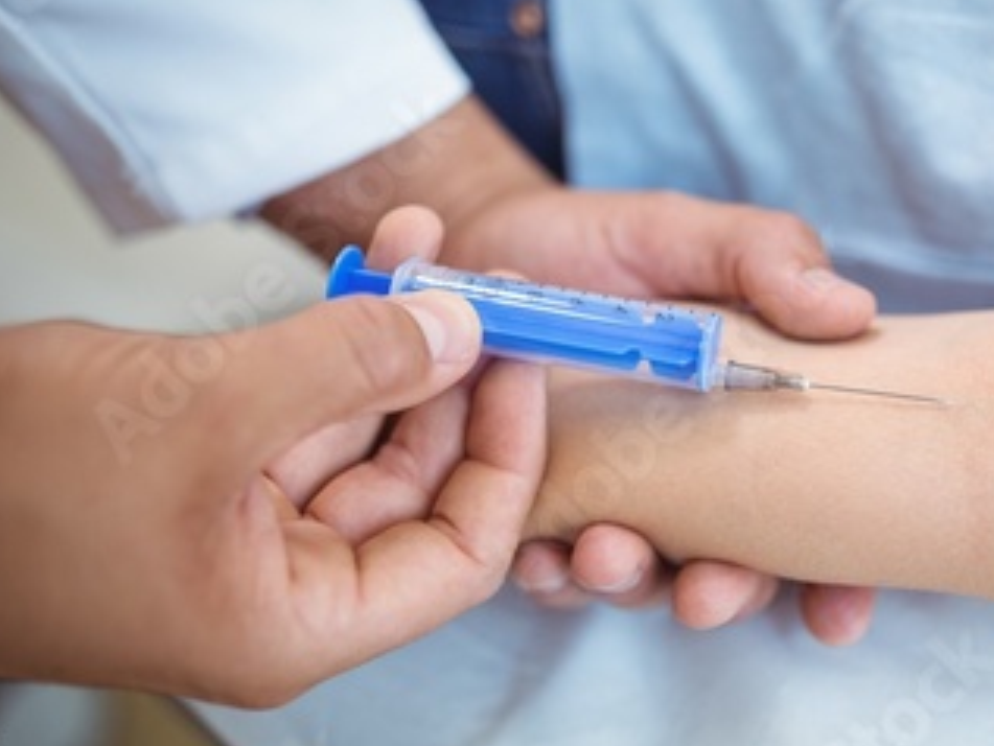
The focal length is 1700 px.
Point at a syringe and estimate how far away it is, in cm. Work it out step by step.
Location: (591, 330)
Edge pixels: (333, 267), (942, 399)
Apparent span = √((942 - 333)² + (399 - 267)²) = 623 px
True span ≈ 12.8 cm
Depth = focal length · true span / apparent span = 1700 · 12.8 / 623 = 34.9 cm
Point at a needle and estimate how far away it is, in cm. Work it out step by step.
Location: (804, 383)
Edge pixels: (725, 371), (951, 402)
Apparent span = √((951 - 725)² + (402 - 371)²) = 228 px
True span ≈ 4.8 cm
Depth = focal length · true span / apparent span = 1700 · 4.8 / 228 = 35.8 cm
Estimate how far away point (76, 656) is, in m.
0.31
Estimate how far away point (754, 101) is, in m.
0.41
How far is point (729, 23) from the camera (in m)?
0.41
